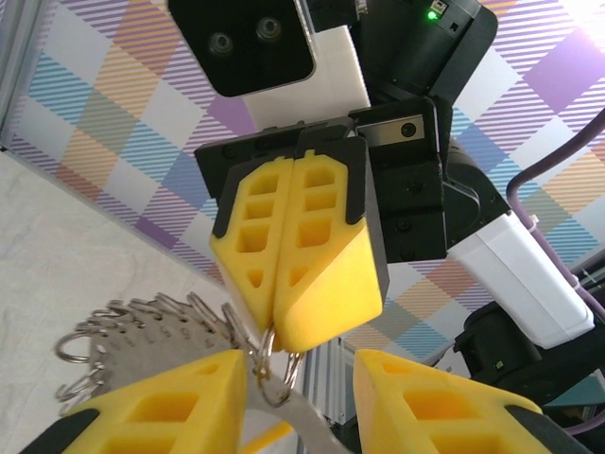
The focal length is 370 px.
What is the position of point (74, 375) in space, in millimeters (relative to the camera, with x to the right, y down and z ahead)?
(-282, 186, 465)

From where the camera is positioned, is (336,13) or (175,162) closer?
(336,13)

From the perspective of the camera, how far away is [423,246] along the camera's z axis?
6.34 inches

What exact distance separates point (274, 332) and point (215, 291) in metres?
0.650

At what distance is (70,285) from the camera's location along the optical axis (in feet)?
1.779

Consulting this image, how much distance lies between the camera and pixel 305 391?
0.690 m

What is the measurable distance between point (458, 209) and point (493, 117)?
1.456 ft

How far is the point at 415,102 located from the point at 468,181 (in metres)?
0.109

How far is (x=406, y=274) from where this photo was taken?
762 mm

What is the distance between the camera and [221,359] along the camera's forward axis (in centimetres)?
8.3

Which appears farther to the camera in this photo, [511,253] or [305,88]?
[511,253]

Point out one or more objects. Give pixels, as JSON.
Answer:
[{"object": "keyring", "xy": [140, 308]}]

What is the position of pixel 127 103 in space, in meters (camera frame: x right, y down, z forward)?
(-0.292, -0.214, 0.634)

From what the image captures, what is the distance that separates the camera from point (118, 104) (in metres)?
0.636

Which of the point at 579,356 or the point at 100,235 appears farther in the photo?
the point at 100,235

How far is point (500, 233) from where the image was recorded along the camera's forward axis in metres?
0.262

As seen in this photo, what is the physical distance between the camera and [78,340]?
1.628 feet

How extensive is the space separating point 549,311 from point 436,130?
0.257 metres
